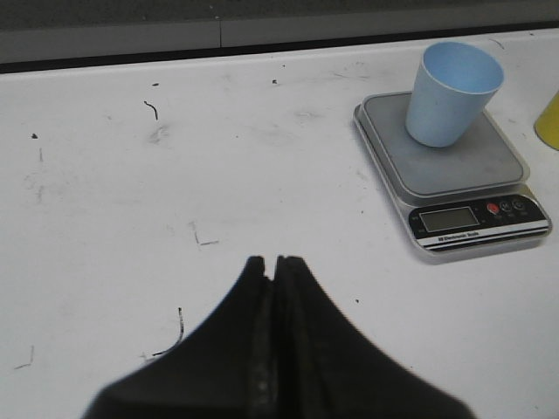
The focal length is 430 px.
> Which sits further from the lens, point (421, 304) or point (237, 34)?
Probably point (237, 34).
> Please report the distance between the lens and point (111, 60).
Close to 54.5 cm.
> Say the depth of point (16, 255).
It's about 37.5 cm away.
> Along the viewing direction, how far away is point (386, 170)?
Estimated at 43.6 cm.
